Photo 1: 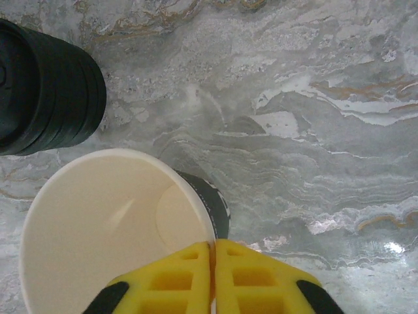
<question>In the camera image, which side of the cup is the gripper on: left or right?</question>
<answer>right</answer>
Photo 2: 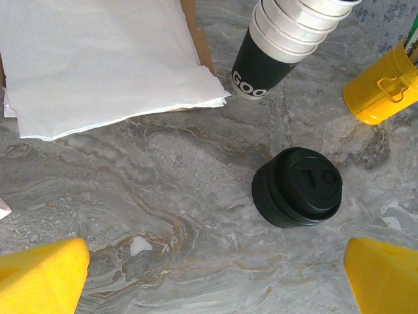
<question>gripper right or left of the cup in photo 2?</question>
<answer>left</answer>
